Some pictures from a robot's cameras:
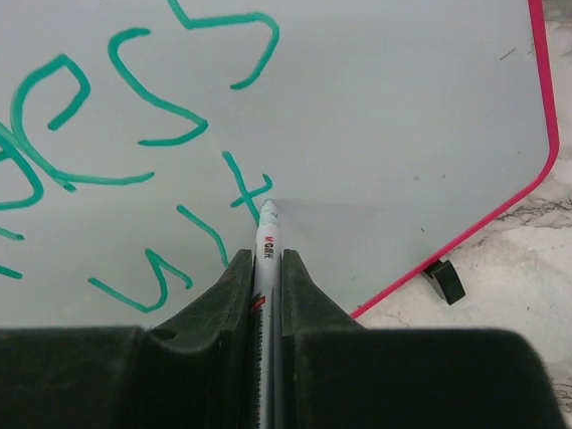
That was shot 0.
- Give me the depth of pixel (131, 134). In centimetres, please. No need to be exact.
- 14 cm
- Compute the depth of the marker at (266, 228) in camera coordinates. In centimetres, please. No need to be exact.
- 16 cm
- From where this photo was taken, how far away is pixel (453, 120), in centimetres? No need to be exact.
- 19 cm
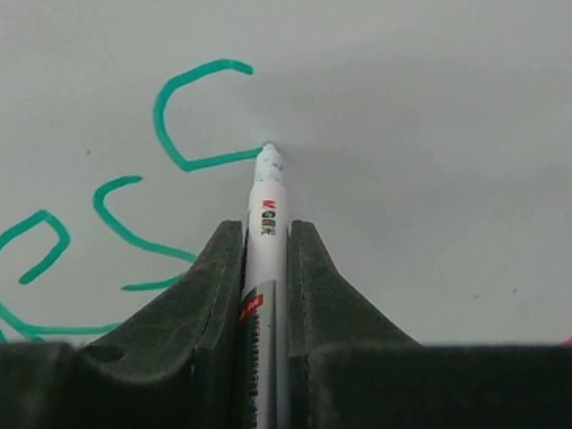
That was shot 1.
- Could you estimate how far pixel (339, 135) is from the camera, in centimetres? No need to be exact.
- 18 cm
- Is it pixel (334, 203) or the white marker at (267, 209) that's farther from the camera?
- Pixel (334, 203)
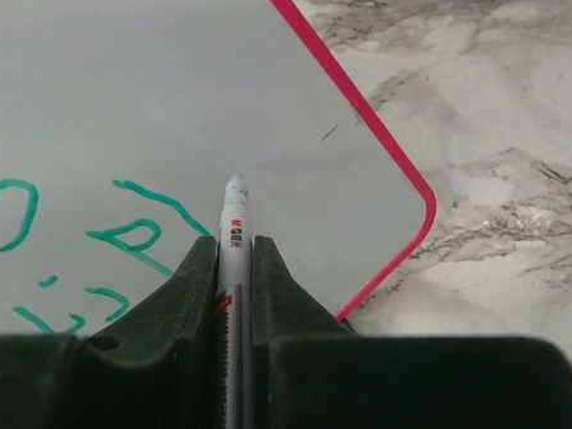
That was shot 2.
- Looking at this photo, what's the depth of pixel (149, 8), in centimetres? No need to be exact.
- 15 cm
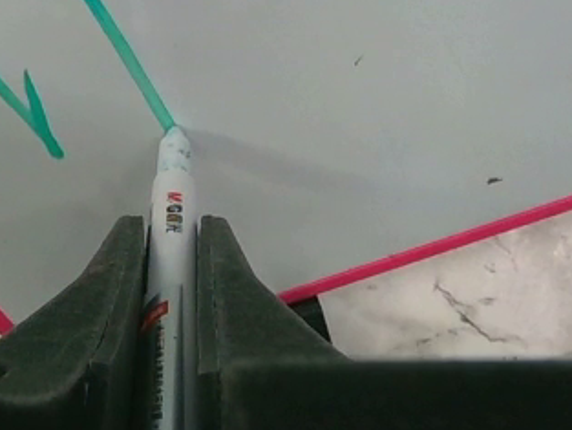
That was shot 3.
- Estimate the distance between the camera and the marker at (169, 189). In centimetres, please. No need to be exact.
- 15 cm
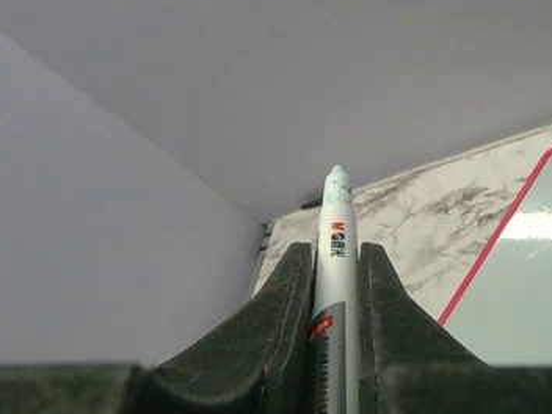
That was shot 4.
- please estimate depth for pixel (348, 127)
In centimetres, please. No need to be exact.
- 91 cm
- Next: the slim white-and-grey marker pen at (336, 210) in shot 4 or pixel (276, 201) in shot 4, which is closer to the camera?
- The slim white-and-grey marker pen at (336, 210) in shot 4
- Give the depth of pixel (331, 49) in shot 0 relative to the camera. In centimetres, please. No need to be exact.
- 15 cm
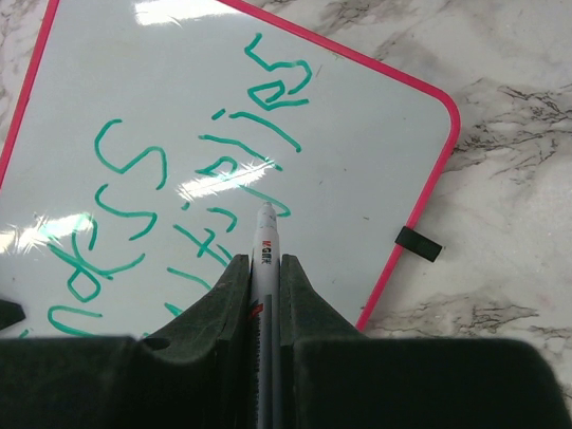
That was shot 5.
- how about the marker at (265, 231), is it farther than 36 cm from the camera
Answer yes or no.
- No
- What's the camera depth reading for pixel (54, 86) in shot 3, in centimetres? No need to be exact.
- 16 cm
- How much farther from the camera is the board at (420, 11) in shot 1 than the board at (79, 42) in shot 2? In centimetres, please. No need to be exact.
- 2 cm
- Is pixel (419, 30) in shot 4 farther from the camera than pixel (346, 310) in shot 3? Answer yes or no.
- Yes
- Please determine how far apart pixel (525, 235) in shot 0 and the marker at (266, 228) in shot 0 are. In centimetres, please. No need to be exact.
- 20 cm
